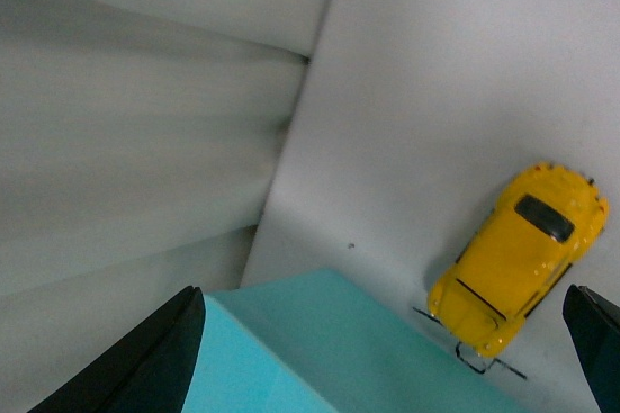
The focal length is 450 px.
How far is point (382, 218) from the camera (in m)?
0.28
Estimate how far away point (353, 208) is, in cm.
29.4
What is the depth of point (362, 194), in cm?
29.0
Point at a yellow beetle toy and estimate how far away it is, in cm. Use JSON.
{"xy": [520, 253], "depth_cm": 20.2}
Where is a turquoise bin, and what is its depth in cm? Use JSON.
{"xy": [338, 379], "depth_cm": 19.8}
